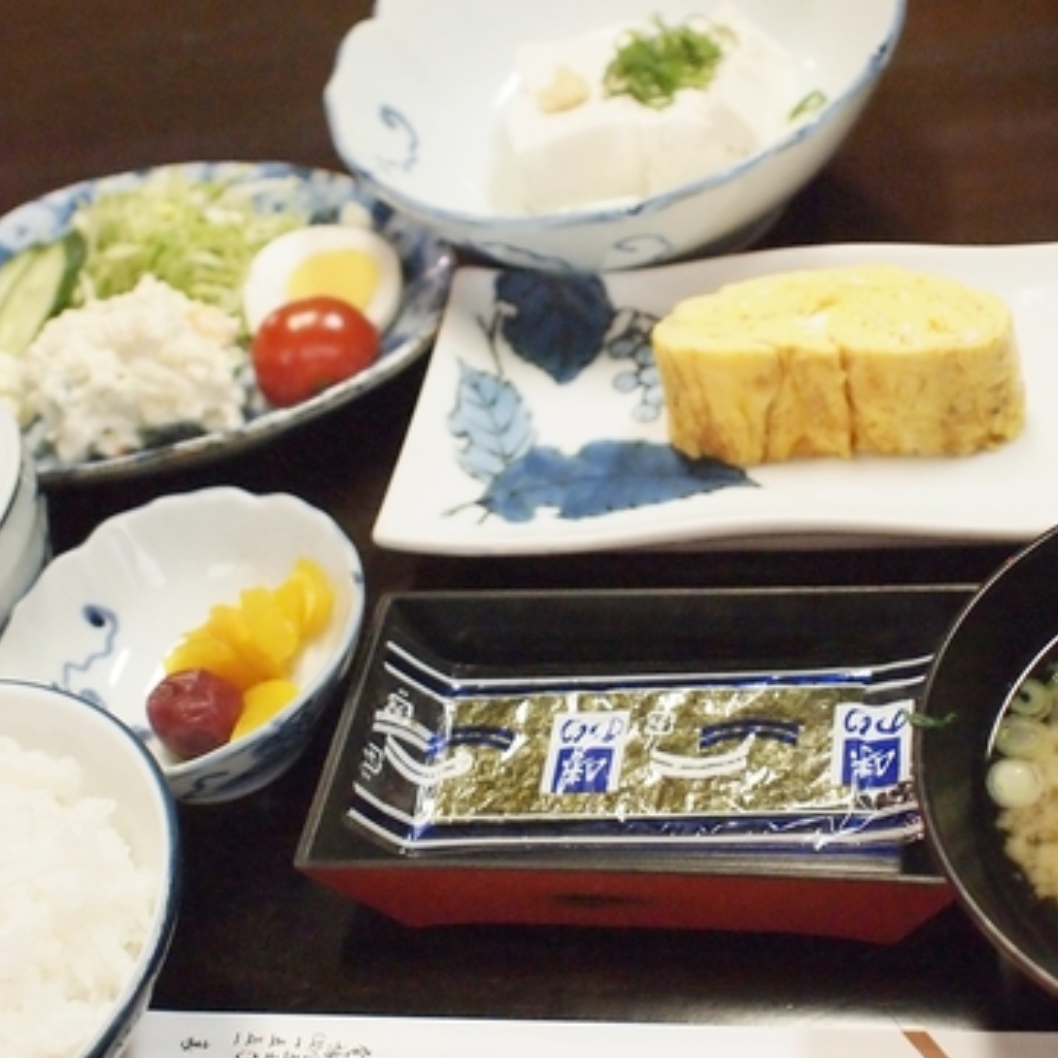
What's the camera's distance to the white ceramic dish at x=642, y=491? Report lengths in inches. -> 13.8 inches from the camera.
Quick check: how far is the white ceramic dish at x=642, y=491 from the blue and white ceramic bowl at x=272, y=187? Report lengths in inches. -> Just about 5.6 inches.
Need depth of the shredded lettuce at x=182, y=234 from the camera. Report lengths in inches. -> Roughly 16.7 inches.
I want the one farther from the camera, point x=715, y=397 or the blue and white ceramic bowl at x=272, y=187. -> It would be the blue and white ceramic bowl at x=272, y=187.
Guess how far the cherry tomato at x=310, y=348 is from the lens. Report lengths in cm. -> About 38.5 centimeters.
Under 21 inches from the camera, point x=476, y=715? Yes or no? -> Yes.
